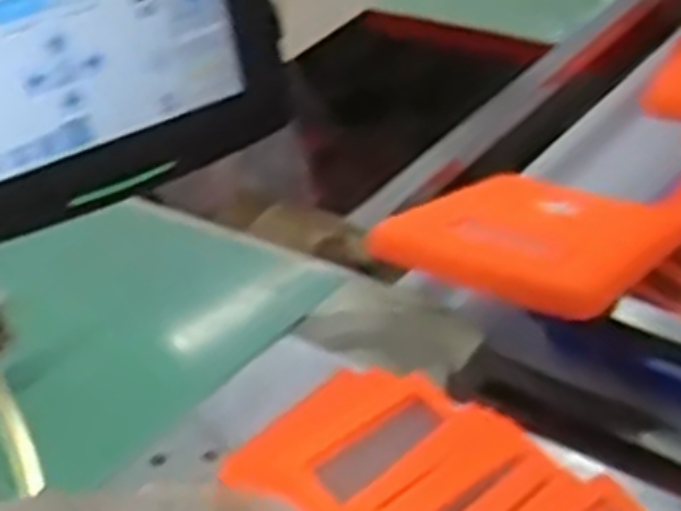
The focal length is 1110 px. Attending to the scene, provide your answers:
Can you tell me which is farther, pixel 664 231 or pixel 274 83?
pixel 664 231

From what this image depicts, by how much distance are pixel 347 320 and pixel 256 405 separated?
177 millimetres

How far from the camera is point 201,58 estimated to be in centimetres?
53.0

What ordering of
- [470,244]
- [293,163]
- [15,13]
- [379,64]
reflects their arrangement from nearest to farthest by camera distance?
[15,13]
[470,244]
[293,163]
[379,64]

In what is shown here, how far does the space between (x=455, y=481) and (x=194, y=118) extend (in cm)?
21.6

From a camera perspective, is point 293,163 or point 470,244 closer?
point 470,244

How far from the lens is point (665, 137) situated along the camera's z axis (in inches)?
46.60

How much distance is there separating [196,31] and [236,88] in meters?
0.036

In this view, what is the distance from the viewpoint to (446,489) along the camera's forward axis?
0.535 metres

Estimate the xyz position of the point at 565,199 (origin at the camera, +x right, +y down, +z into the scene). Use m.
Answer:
(0.179, -0.045, 0.900)

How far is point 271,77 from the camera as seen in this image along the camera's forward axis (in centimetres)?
55.5

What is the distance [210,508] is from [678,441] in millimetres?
610

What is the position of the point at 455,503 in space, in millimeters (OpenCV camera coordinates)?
(53, 115, 523)

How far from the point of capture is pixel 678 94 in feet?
3.772

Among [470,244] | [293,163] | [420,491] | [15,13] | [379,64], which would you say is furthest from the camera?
[379,64]

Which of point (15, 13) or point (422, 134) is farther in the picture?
point (422, 134)

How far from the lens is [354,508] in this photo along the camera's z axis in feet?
1.724

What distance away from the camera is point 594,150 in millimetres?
1245

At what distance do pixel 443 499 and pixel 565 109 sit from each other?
1059 millimetres

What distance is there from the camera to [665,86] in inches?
45.59

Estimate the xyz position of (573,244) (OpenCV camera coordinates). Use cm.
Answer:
(16.9, -0.8, 81.9)

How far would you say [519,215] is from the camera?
86.1 centimetres

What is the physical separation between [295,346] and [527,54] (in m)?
0.755
